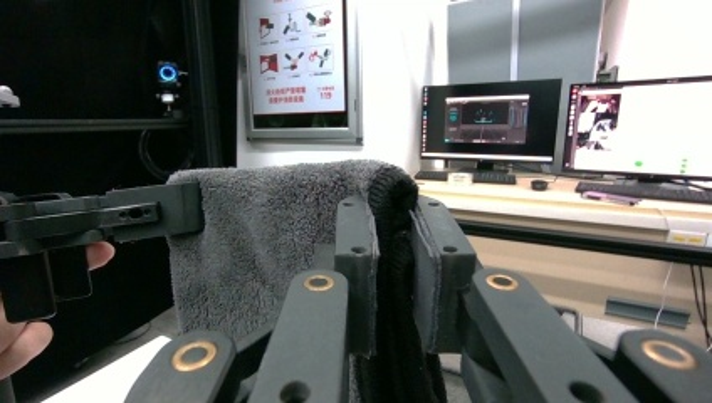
The distance from the camera to the spot at pixel (242,47) is 67.5 in.
Measured from the camera, the spot at pixel (430,64) is 76.3 in away.
The distance between the lens and the spot at pixel (59,81) is 46.9 in.
Comparing how far the spot at pixel (400,24) and the spot at pixel (19,86) are from the camera, the farther is the spot at pixel (400,24).
Checking the spot at pixel (378,366) against the spot at pixel (219,353), the farther from the camera turns out to be the spot at pixel (378,366).
